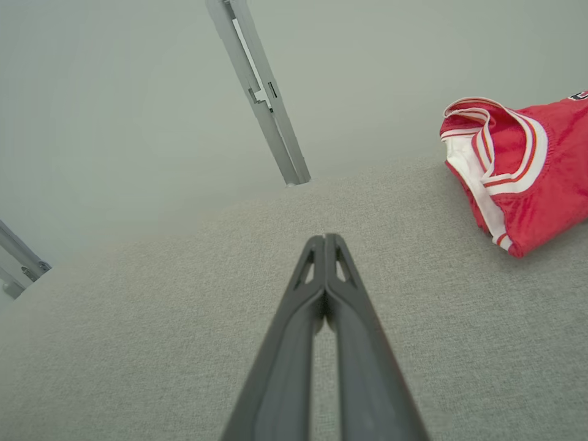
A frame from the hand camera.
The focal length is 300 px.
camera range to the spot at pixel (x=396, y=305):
24.9 cm
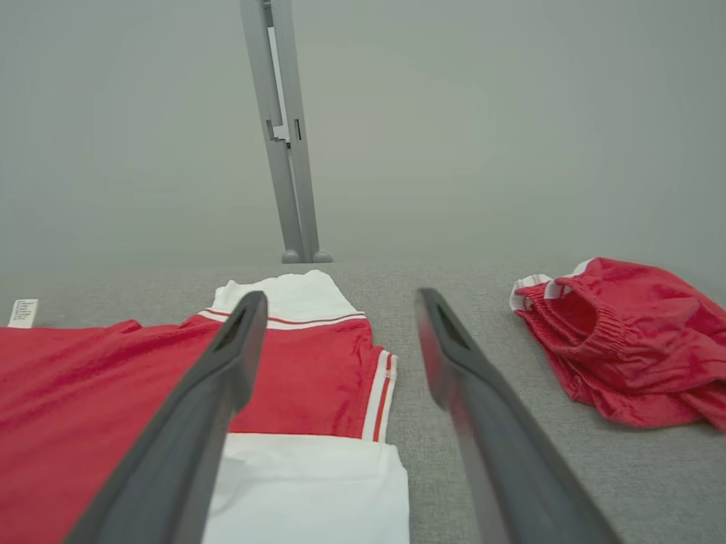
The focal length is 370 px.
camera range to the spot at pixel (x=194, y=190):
73.1 cm
